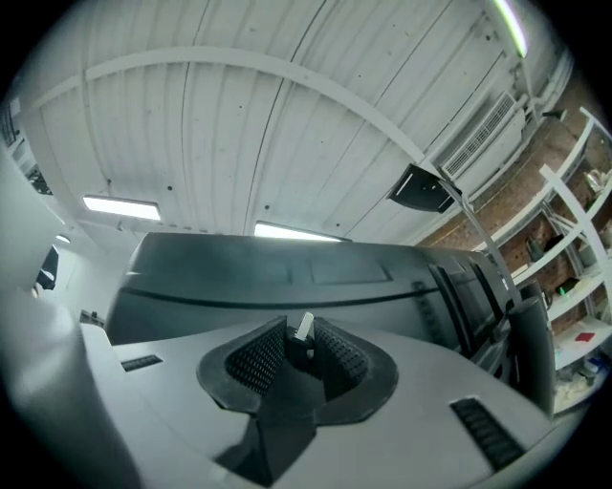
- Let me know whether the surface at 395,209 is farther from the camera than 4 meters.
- No.
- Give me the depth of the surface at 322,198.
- 1.44 meters.
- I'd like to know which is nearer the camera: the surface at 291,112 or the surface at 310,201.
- The surface at 291,112.
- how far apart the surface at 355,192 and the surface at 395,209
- 0.50 meters.
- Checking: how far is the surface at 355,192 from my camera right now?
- 1.39 meters.
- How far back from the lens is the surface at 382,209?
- 1.43 meters.
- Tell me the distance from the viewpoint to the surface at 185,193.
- 1.19 meters.
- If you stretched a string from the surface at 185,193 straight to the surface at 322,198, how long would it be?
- 1.44 meters.
